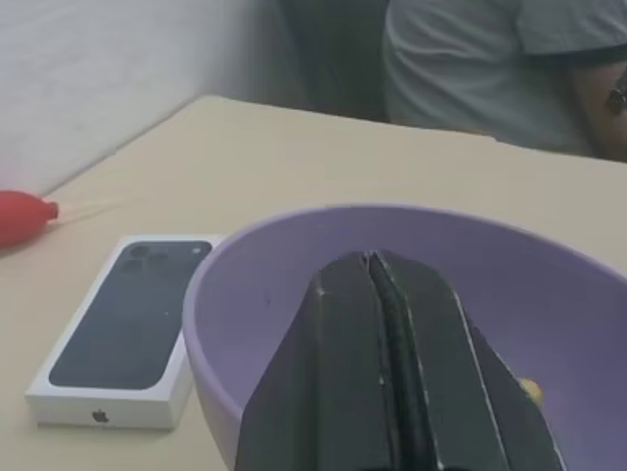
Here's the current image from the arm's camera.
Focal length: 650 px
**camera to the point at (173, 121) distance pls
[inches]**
The camera is 32.0in from the point at (173, 121).

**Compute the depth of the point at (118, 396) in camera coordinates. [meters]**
0.368m.

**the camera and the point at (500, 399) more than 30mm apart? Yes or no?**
Yes

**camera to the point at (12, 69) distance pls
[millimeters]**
Estimated at 594mm.

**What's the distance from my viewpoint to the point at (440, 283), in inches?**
Around 3.1in.

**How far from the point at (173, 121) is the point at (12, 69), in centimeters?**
They're about 24.2cm apart.

